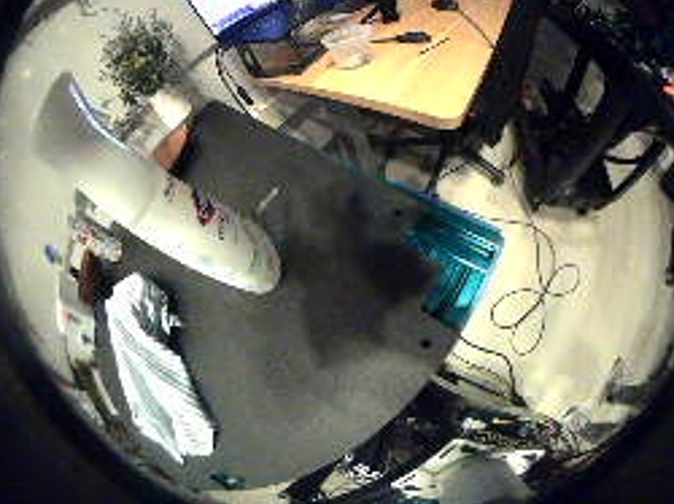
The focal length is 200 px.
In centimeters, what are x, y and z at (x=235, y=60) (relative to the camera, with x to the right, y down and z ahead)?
(-41.9, -66.2, 48.8)

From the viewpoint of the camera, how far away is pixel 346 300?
0.208 metres

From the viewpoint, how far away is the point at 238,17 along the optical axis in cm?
29.4

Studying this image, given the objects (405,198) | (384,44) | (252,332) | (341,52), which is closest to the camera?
(405,198)

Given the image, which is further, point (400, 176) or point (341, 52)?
point (400, 176)

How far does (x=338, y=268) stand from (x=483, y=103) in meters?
0.572

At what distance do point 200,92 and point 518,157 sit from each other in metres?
1.611

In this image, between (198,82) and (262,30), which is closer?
(262,30)

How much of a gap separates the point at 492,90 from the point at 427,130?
72.3 cm

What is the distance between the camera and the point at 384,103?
0.886ft

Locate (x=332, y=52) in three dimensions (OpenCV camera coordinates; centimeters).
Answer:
(-2.0, -40.6, 28.7)

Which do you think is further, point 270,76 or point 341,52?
point 270,76

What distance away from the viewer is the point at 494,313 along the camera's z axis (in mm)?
777

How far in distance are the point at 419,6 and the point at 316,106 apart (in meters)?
0.709

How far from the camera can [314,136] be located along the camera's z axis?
3.298 feet

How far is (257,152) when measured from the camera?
32.2 cm

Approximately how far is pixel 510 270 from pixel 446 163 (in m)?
0.658

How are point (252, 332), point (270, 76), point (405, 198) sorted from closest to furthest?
point (405, 198)
point (252, 332)
point (270, 76)

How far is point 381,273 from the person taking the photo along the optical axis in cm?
20.2

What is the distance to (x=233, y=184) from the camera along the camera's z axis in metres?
0.318

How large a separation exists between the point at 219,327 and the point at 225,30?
0.716 m

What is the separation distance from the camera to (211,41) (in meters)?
0.389

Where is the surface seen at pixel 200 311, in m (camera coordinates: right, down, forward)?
(-0.189, 0.098, 0.269)
